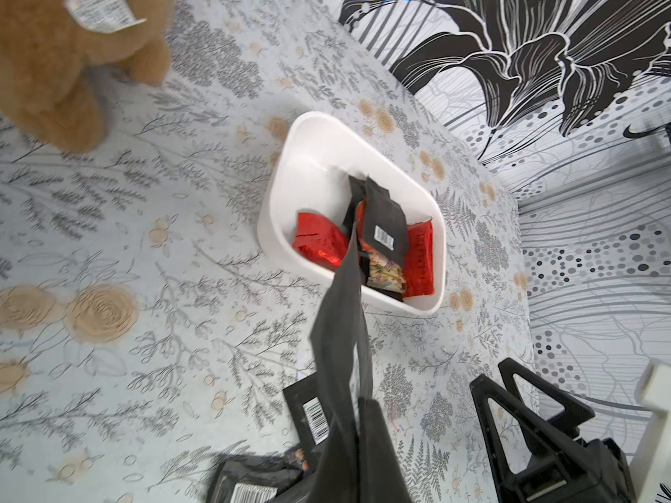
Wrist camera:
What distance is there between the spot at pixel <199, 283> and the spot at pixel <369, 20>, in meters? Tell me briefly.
Somewhere around 0.465 metres.

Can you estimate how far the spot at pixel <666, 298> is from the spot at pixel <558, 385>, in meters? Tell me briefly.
Just about 0.267 metres.

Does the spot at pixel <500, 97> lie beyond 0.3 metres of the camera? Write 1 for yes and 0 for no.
1

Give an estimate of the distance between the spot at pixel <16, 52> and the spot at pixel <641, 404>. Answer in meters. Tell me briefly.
Around 0.427 metres.

